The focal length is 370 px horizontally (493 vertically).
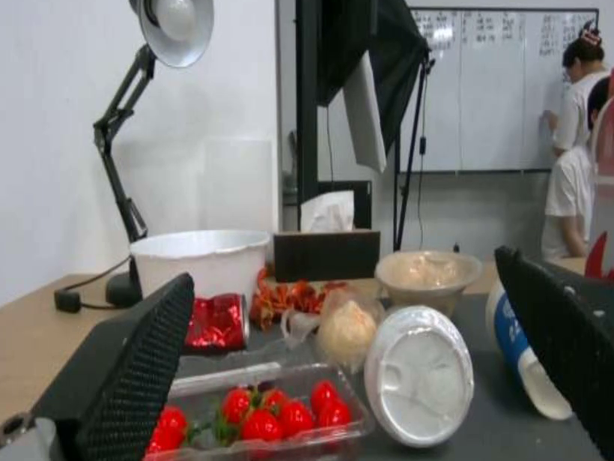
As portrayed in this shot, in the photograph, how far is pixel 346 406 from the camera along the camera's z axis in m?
0.301

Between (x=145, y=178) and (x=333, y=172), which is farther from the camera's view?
(x=333, y=172)

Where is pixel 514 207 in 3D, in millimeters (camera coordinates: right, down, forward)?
(1756, -145, 3037)

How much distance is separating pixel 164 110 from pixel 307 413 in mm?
684

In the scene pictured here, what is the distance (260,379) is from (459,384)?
178mm

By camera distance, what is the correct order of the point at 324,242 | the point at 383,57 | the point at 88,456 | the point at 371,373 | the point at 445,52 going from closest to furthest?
the point at 88,456 → the point at 371,373 → the point at 324,242 → the point at 383,57 → the point at 445,52

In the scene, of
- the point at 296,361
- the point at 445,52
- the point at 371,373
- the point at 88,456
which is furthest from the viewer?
the point at 445,52

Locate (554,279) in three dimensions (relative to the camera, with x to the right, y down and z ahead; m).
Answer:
(0.062, 0.009, 0.090)

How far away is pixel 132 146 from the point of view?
2.686 ft

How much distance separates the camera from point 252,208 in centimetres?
80.2

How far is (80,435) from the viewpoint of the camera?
0.065 m

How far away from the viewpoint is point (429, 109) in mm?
2583

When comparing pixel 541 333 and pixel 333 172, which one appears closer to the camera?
pixel 541 333

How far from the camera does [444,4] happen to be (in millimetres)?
2619

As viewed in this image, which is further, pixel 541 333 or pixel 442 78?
pixel 442 78

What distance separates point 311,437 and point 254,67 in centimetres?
68.2

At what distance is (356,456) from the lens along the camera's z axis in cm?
27.9

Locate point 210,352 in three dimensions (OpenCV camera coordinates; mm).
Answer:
(-116, 112, 444)

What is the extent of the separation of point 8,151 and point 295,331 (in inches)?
30.89

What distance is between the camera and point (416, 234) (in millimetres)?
3028

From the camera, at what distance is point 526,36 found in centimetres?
254.3

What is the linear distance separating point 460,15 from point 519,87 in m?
0.573

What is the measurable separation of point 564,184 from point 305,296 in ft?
6.201
